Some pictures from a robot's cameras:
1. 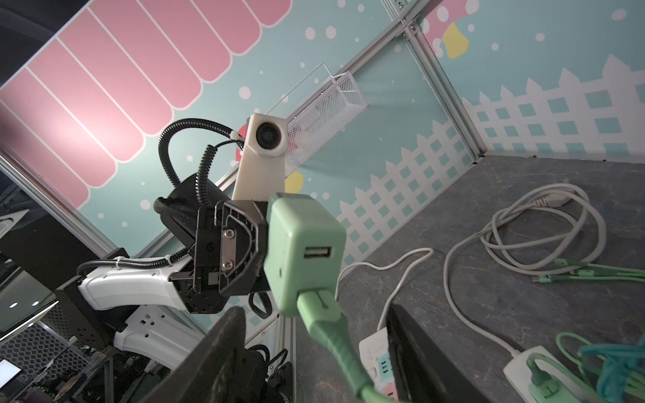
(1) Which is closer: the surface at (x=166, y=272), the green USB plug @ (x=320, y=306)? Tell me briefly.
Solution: I'd say the green USB plug @ (x=320, y=306).
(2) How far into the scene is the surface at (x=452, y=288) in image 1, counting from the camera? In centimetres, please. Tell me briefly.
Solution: Estimated at 41 centimeters.
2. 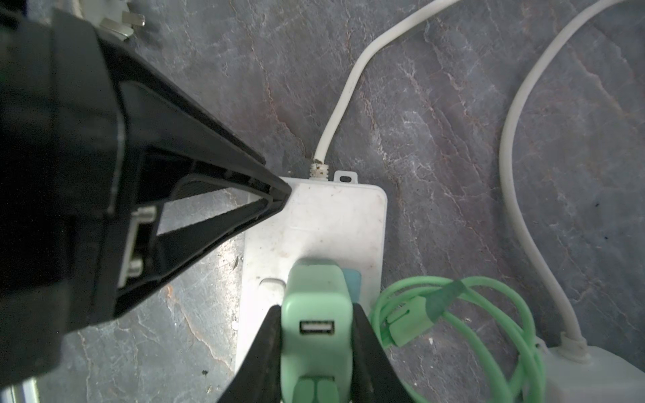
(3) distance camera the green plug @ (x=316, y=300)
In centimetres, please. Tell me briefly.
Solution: Estimated at 8 centimeters.
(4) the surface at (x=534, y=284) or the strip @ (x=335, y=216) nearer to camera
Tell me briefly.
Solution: That would be the strip @ (x=335, y=216).
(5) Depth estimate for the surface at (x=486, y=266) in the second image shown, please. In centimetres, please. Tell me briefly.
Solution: It's about 15 centimeters away.
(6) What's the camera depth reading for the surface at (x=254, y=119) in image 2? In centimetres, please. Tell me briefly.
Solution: Roughly 16 centimeters from the viewpoint.
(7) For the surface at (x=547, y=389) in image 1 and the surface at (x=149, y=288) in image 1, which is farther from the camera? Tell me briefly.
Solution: The surface at (x=149, y=288) in image 1 is farther.
